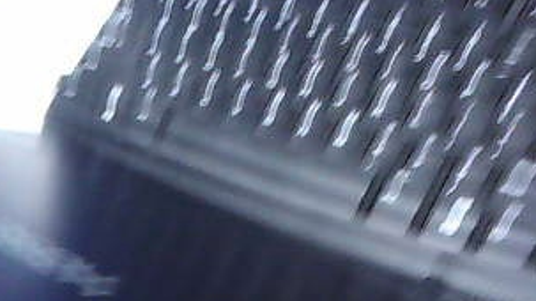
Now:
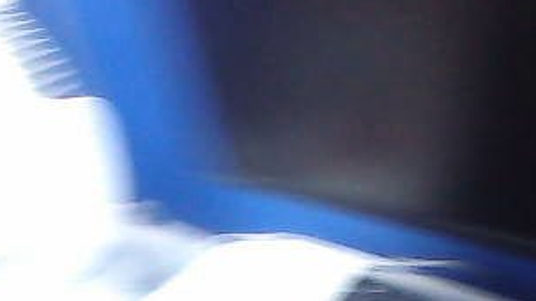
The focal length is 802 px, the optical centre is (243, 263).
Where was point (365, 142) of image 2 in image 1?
out of view
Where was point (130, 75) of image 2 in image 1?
out of view
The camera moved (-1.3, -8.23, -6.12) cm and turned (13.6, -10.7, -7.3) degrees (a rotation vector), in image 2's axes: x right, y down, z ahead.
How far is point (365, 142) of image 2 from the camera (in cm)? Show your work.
Same point in image 1: out of view, so can't triangulate
Depth by eye ≈ 44.3 cm
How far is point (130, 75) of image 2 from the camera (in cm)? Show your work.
Same point in image 1: out of view, so can't triangulate
Depth by eye ≈ 81.6 cm
